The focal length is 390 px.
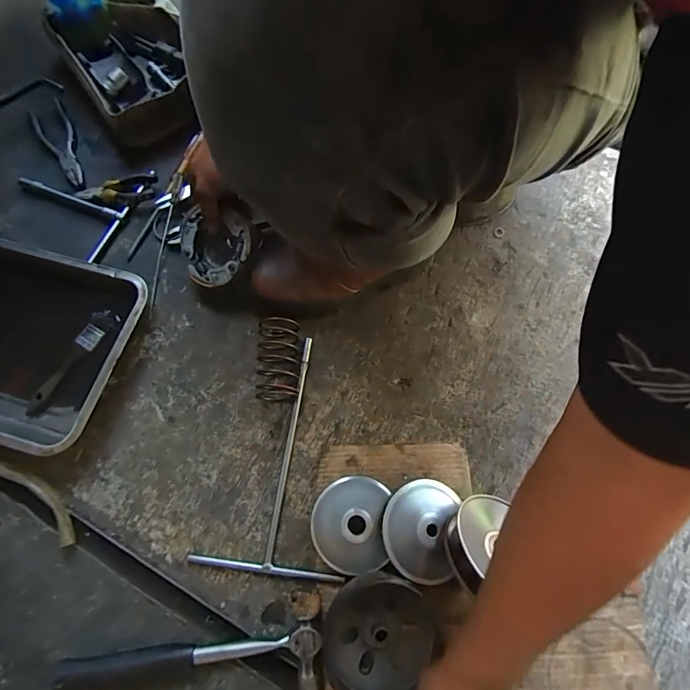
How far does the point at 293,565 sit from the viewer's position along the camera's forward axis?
498 mm

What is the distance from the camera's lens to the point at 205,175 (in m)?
0.492

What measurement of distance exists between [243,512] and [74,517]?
222mm

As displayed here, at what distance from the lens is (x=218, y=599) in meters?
0.491

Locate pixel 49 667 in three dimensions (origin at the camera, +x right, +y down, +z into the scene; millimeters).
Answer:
(-376, 411, 502)

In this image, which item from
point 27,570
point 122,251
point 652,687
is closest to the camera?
point 652,687

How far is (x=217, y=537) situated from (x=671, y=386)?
51.1 cm

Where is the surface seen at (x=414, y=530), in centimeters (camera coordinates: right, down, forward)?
(8.7, 23.1, 48.9)

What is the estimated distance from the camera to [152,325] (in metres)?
0.598

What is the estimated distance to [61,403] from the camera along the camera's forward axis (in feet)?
1.839

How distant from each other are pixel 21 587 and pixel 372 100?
2.284 feet

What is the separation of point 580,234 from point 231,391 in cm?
60.9

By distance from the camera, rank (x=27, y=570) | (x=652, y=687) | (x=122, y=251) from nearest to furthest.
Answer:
1. (x=652, y=687)
2. (x=27, y=570)
3. (x=122, y=251)

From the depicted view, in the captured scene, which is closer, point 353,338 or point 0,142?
point 353,338

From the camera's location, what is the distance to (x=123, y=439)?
546 mm

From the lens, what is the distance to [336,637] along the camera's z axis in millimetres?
443

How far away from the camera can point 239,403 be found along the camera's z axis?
561 millimetres

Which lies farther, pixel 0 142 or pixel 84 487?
pixel 0 142

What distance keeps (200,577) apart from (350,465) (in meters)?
0.232

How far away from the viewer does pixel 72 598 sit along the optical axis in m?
0.498

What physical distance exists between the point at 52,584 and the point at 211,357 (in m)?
0.348

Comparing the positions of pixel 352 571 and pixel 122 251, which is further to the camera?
pixel 122 251

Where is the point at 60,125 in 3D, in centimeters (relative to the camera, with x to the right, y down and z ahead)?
(-50.0, -38.6, 69.4)
